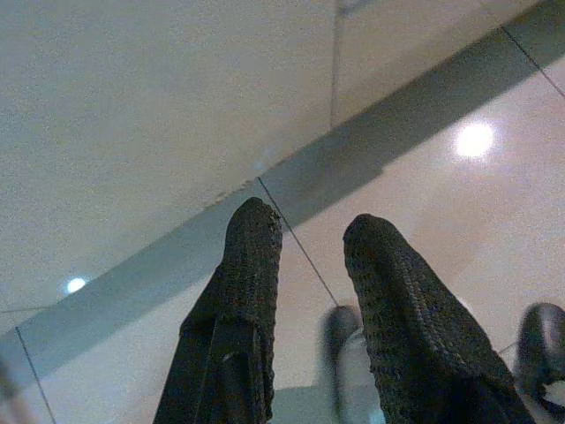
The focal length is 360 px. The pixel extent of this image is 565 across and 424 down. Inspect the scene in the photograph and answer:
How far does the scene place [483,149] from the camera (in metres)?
0.66

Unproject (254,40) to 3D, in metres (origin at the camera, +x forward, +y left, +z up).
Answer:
(0.273, 0.023, 0.132)

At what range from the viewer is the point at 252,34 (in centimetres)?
26.6

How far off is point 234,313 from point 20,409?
0.87 m

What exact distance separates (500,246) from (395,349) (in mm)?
664

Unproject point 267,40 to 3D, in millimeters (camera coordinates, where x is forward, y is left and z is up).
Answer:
(282, 13, 137)

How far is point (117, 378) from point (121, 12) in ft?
2.23

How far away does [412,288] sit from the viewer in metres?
0.07

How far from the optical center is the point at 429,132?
2.200ft

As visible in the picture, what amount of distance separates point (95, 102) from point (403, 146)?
0.56 m

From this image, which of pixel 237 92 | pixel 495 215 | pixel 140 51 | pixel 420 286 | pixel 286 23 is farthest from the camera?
pixel 495 215

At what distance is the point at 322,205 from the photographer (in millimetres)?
669

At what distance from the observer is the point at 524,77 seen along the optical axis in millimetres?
669

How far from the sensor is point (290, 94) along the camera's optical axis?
0.38 m

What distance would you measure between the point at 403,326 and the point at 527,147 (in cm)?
73.6

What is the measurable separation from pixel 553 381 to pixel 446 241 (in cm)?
26.9

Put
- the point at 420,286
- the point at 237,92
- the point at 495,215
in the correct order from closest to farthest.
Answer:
the point at 420,286
the point at 237,92
the point at 495,215

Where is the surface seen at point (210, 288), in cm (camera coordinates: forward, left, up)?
(6.9, 1.4, -1.5)

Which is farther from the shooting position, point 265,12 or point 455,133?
point 455,133

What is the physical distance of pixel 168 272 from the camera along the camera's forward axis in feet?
2.23

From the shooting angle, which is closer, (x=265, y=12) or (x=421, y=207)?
(x=265, y=12)

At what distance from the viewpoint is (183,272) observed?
26.73 inches

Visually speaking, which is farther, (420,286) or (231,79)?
(231,79)
